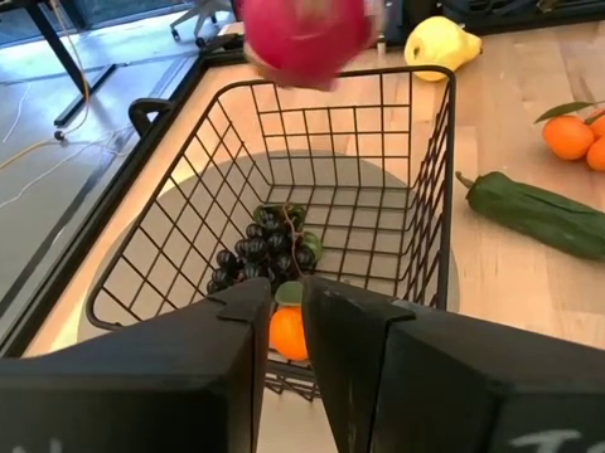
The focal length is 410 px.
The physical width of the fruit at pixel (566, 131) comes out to 1.9 inches.
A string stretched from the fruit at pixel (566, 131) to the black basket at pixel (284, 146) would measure 12.6 inches.
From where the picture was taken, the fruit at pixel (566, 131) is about 15.9 inches away.
